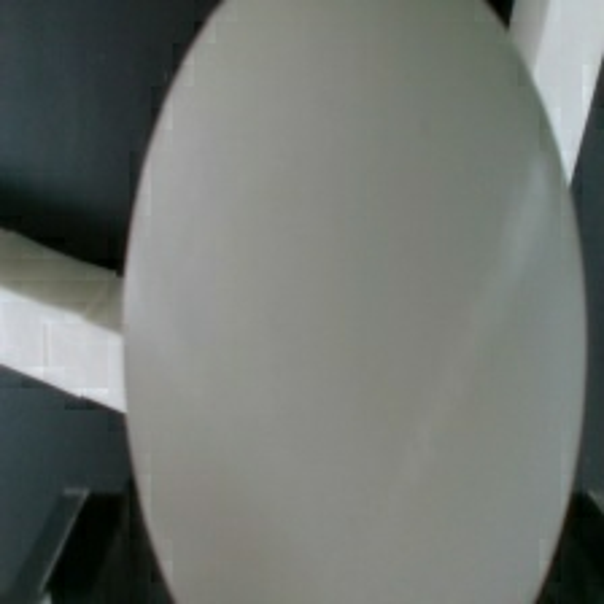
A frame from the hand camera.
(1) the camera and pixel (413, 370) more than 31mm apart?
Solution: yes
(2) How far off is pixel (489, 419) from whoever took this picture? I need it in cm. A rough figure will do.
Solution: It's 7cm away.
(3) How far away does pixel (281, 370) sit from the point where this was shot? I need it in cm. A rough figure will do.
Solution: It's roughly 7cm from the lens.
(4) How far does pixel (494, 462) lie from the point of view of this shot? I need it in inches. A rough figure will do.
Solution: It's 3in away.
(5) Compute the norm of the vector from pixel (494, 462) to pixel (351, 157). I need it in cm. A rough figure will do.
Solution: Just about 4cm.
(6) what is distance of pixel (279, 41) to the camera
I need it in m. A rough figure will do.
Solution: Depth: 0.07m.
